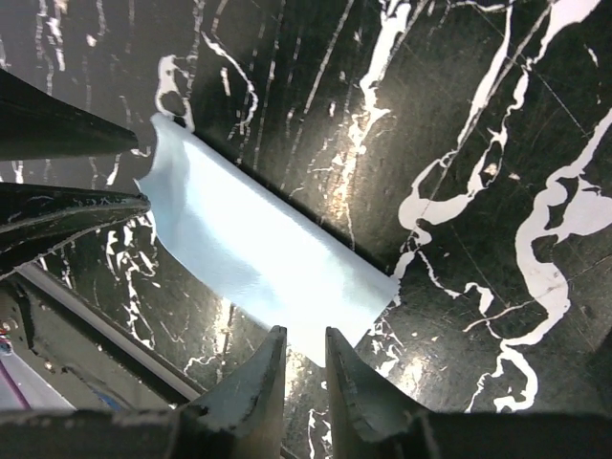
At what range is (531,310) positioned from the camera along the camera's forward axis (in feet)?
0.45

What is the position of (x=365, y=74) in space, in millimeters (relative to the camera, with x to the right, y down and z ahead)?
(20, -56, 130)

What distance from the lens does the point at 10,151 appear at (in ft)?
0.39

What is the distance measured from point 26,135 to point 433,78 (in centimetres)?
13.3

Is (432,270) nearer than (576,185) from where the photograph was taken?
No

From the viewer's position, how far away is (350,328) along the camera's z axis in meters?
0.09

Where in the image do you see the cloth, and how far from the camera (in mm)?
(258, 249), 192 mm

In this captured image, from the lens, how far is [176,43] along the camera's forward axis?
0.17 meters

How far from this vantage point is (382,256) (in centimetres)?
16.0

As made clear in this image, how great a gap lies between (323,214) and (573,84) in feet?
0.32

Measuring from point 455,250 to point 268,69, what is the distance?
10.2cm

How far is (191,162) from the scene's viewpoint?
18.8 centimetres

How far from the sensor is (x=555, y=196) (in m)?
0.12

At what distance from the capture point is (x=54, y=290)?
1.124 feet

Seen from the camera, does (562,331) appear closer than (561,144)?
No

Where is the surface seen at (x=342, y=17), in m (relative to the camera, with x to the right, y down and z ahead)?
(0.011, -0.073, 0.126)

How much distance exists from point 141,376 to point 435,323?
5.86 inches

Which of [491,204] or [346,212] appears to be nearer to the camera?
[491,204]
